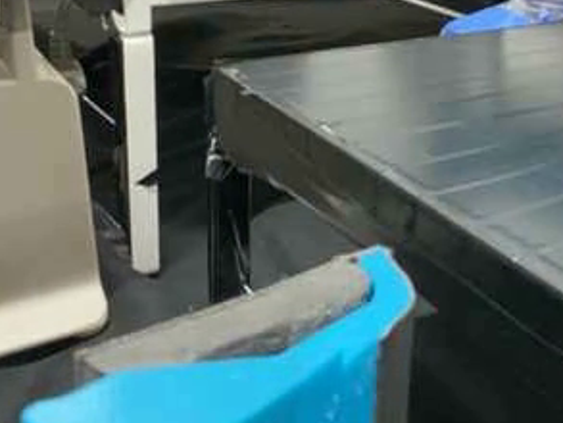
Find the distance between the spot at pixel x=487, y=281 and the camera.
18.1 centimeters
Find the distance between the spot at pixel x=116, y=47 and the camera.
39.8 centimeters
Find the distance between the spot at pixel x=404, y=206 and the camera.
20.4 centimeters
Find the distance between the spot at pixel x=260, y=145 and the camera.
26.3 centimeters
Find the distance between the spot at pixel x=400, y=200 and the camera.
20.5 centimeters
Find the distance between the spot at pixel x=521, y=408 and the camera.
18.2 centimeters
